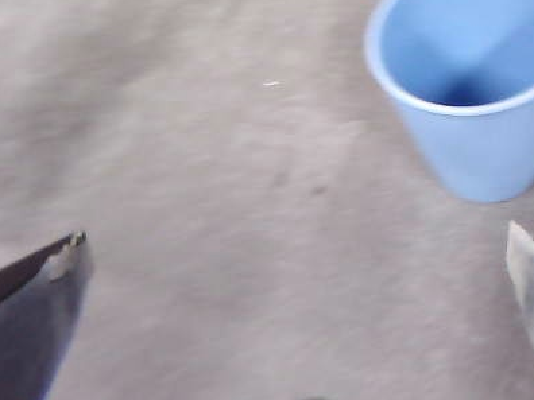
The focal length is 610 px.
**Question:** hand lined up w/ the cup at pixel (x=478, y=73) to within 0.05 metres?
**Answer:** no

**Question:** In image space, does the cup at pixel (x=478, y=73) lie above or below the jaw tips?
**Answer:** above

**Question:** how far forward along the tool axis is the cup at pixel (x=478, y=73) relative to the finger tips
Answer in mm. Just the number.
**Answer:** 191

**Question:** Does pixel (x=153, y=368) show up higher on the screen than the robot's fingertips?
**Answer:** no

